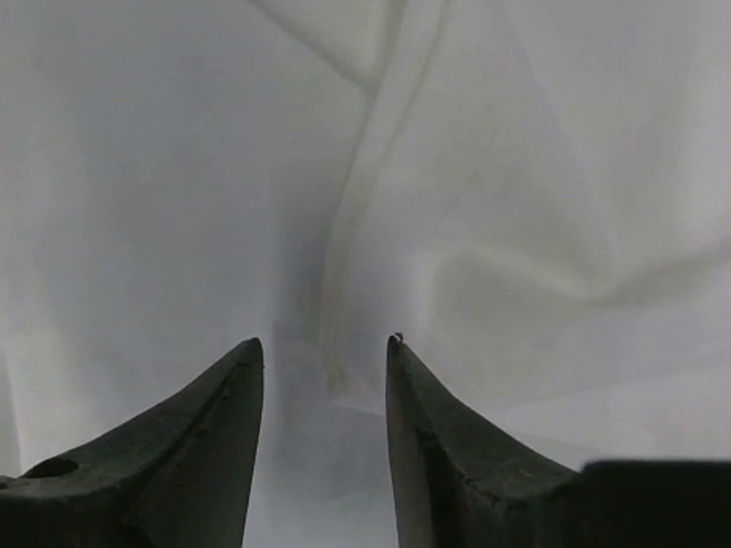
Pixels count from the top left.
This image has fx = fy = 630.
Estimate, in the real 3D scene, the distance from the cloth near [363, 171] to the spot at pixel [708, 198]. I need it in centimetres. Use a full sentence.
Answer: Taking depth into account, the cloth near [363, 171] and the spot at pixel [708, 198] are 9.2 cm apart.
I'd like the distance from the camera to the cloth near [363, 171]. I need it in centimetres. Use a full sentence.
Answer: The picture puts the cloth near [363, 171] at a depth of 15.5 cm.
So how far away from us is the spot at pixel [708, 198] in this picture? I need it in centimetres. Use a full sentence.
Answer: Looking through the camera, the spot at pixel [708, 198] is about 16.7 cm away.
